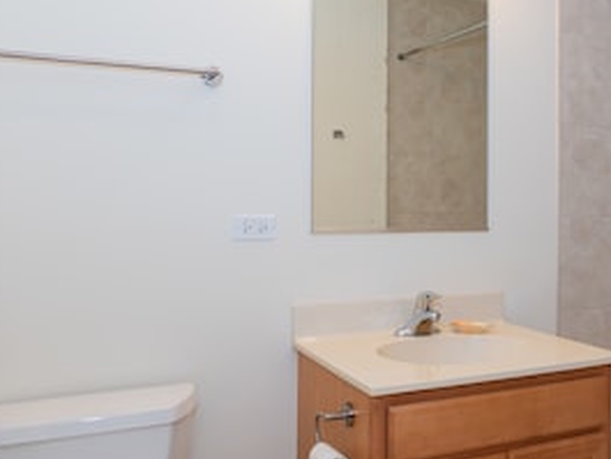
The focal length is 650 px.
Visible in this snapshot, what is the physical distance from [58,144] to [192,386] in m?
0.74

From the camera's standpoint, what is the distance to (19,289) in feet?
6.06

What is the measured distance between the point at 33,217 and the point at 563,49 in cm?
187

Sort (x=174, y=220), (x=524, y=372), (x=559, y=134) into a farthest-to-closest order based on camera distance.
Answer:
(x=559, y=134) > (x=174, y=220) > (x=524, y=372)

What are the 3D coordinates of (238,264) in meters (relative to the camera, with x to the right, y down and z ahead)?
(-0.18, 0.10, 2.01)

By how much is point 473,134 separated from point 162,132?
105 cm

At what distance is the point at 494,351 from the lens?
1.98 metres

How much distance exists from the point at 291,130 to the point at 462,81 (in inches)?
25.9

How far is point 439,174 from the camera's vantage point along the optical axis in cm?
222

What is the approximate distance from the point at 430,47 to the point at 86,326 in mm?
1378

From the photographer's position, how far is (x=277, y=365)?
2.05 m

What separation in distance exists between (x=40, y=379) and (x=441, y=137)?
55.0 inches

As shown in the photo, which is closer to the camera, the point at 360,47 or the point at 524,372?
the point at 524,372

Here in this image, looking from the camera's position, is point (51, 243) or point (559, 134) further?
point (559, 134)

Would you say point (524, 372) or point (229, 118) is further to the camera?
point (229, 118)

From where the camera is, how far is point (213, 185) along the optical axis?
6.48 ft

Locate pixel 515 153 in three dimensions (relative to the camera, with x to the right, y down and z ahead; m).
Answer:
(0.79, -0.28, 2.28)

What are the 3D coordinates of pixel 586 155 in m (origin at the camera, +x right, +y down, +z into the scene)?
(1.11, -0.29, 2.36)

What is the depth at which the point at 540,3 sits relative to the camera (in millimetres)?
2284

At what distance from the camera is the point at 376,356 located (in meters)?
1.82

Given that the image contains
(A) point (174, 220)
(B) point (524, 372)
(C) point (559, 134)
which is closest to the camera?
(B) point (524, 372)

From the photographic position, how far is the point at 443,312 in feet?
7.22

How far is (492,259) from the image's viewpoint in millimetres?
2280
